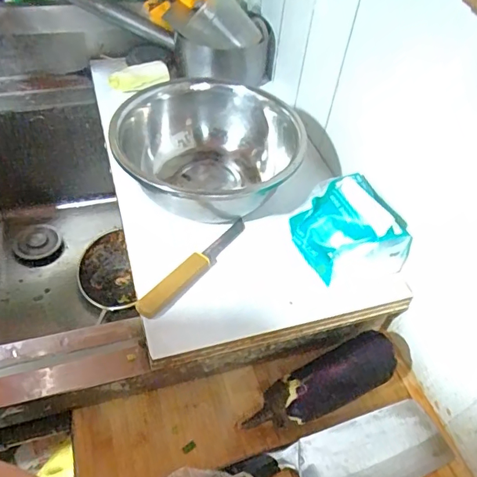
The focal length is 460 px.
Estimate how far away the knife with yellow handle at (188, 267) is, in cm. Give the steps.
Opposite edges: (140, 315), (244, 225)
Real span ≈ 15.7 cm
Apparent span = √((244 − 140)² + (315 − 225)²) = 138 px
Distance from the camera = focal length × real span / apparent span = 460 × 15.7 / 138 = 52.3 cm
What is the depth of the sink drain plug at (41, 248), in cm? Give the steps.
Opposite edges: (12, 245), (64, 245)
Real span ≈ 9.8 cm
Apparent span = 64 − 12 = 52 px
Distance from the camera = focal length × real span / apparent span = 460 × 9.8 / 52 = 86.7 cm
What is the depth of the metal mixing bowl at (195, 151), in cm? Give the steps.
Opposite edges: (110, 150), (306, 150)
Real span ≈ 25.9 cm
Apparent span = 306 − 110 = 196 px
Distance from the camera = focal length × real span / apparent span = 460 × 25.9 / 196 = 60.8 cm
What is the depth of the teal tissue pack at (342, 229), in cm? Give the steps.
Opposite edges: (325, 184), (399, 271)
Real span ≈ 13.1 cm
Apparent span = √((399 − 325)² + (271 − 184)²) = 114 px
Distance from the camera = focal length × real span / apparent span = 460 × 13.1 / 114 = 52.9 cm
